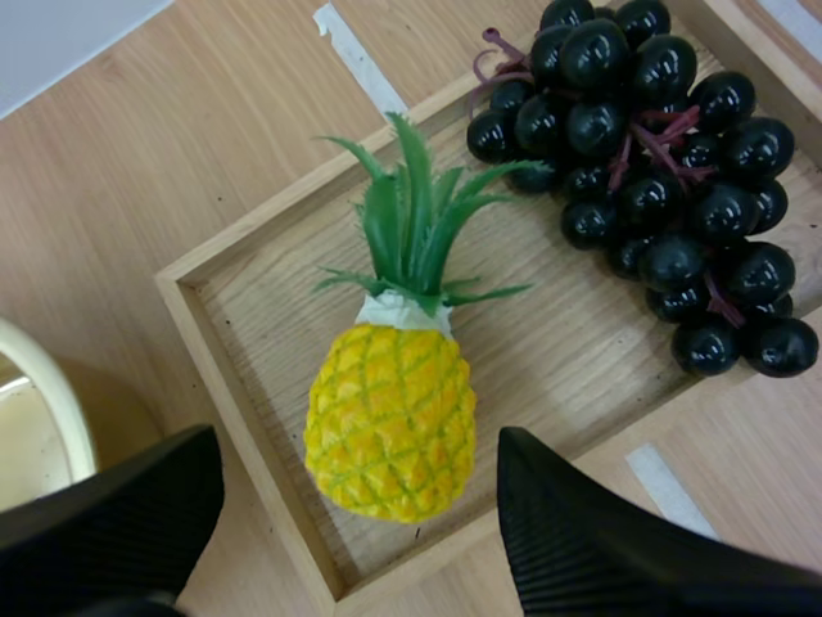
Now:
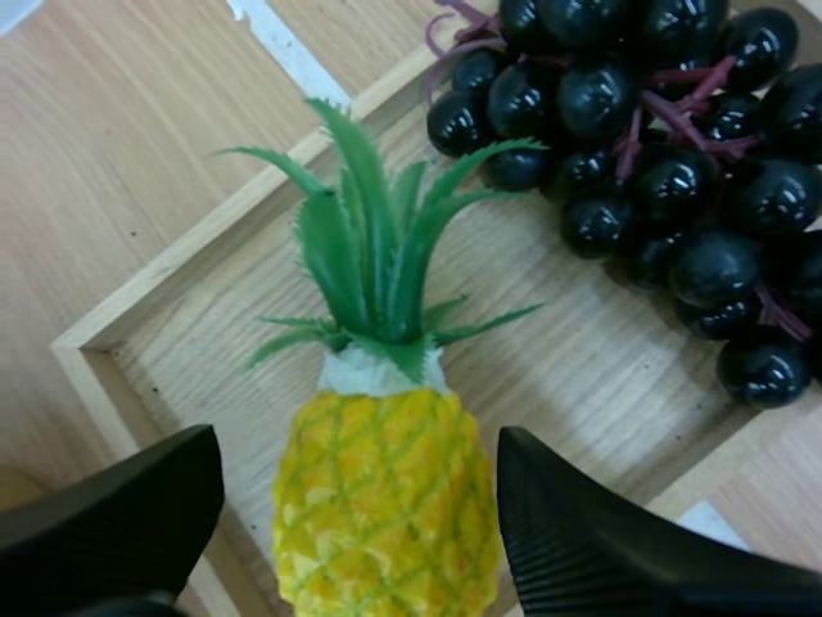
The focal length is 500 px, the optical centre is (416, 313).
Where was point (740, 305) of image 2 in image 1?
[693, 295]
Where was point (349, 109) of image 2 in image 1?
[407, 117]
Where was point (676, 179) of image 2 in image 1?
[651, 192]
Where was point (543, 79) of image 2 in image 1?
[558, 108]
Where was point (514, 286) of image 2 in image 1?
[521, 268]
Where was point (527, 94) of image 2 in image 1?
[545, 118]
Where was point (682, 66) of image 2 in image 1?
[665, 108]
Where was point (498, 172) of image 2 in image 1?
[519, 178]
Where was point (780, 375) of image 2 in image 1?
[715, 350]
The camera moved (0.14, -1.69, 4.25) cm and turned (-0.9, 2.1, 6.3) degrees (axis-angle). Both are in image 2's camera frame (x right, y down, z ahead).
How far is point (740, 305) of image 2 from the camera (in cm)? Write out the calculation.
Match in image 1: (693, 295)
Lens distortion: small
With the camera's turn undone = (693, 295) rotated by (0.9, -2.1, -6.3) degrees = (666, 259)
Shift in x = 666 − 740 = -74 px
Pixels from centre = 666 − 416 = 250 px
Depth = (focal length × move right − pixels from centre × move ahead) / shift = (500 × 0.14 − 250 × 4.25) / (-74) = (70 − 1062.5) / (-74) = -992.5 / (-74) = 13.4 cm
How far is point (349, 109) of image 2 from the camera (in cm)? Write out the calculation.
Match in image 1: (407, 117)
Lens distortion: small
With the camera's turn undone = (407, 117) rotated by (0.9, -2.1, -6.3) degrees = (366, 111)
Shift in x = 366 − 349 = 17 px
Pixels from centre = 366 − 416 = -50 px
Depth = (focal length × move right − pixels from centre × move ahead) / shift = (500 × 0.14 − (-50) × 4.25) / 17 = (70 − (-212.5)) / 17 = 282.5 / 17 = 16.6 cm
